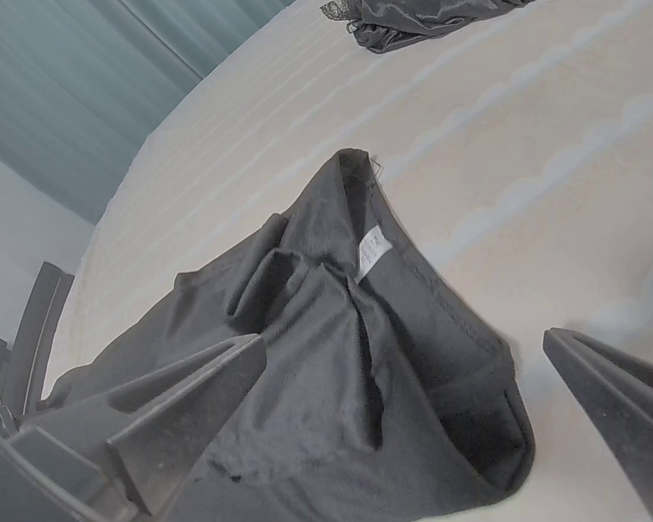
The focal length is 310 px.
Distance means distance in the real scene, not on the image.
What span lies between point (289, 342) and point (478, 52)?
0.248 metres

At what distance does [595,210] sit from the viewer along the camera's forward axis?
0.329ft

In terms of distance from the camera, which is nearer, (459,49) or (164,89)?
(459,49)

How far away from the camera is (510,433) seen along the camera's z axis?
0.302 feet

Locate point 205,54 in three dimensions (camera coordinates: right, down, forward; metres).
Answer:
(-0.686, -1.015, 1.350)

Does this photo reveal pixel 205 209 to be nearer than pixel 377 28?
No

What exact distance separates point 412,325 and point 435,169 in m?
0.093

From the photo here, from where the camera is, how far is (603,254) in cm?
9.4

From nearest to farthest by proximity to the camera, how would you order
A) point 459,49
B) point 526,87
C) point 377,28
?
1. point 526,87
2. point 459,49
3. point 377,28

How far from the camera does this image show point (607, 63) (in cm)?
10.7

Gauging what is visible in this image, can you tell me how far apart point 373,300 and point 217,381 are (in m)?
0.094

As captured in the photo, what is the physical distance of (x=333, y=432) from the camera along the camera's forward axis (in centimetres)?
13.8

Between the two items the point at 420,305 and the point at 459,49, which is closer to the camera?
the point at 420,305

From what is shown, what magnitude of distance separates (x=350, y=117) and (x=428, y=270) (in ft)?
0.572

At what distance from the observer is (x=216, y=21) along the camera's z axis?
3.976 feet

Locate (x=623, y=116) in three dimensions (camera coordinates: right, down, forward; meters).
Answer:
(0.149, -0.066, 0.097)

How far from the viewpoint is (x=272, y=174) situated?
30.4cm

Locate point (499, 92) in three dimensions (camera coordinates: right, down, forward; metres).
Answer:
(0.111, -0.107, 0.157)

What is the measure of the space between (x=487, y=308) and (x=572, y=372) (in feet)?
0.181

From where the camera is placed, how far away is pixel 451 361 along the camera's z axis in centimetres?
12.1

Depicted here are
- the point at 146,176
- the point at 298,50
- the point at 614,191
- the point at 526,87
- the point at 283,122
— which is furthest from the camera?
the point at 146,176

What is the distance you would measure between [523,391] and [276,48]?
75.1 cm

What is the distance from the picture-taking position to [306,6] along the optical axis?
0.679 meters
